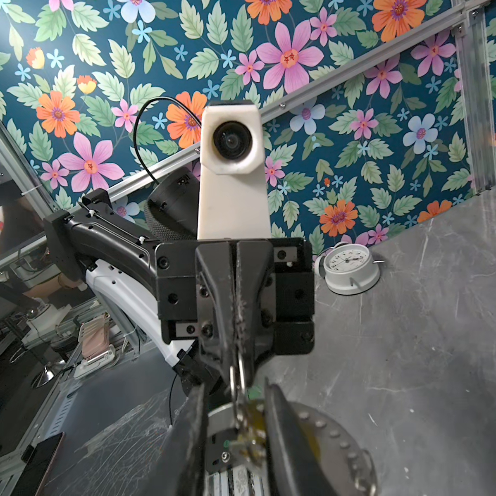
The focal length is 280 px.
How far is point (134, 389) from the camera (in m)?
0.641
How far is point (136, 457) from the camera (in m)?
0.489
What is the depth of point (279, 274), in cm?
18.3
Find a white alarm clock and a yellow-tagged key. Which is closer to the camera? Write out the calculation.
White alarm clock: pixel (351, 265), depth ≈ 60.0 cm
Yellow-tagged key: pixel (252, 430), depth ≈ 7.2 cm
Depths: 7.2 < 60.0
Closer: yellow-tagged key
